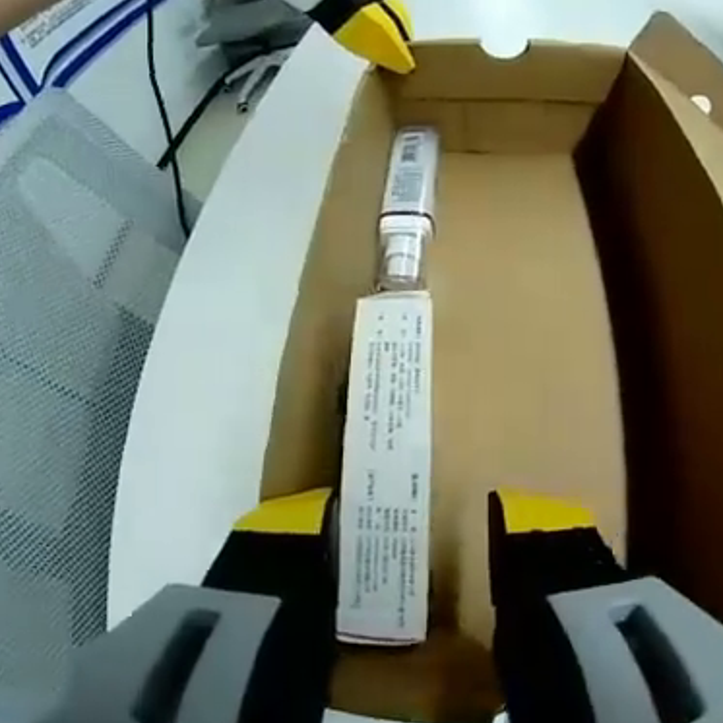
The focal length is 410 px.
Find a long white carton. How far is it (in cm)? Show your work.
Position in the image: (386, 458)
Edge pixels: (343, 466), (429, 468)
Apparent size = √((429 − 343)² + (468 − 466)²) = 86 px
Actual size ≈ 2.5 cm
Depth = focal length × actual size ÷ apparent size = 410 × 2.5 ÷ 86 = 11.9 cm
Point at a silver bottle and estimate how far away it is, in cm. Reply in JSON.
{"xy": [406, 206], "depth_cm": 21.0}
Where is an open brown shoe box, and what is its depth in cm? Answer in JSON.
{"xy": [305, 361], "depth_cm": 13.0}
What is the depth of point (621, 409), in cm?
17.4
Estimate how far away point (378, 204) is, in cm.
21.2
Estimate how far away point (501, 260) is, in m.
0.22
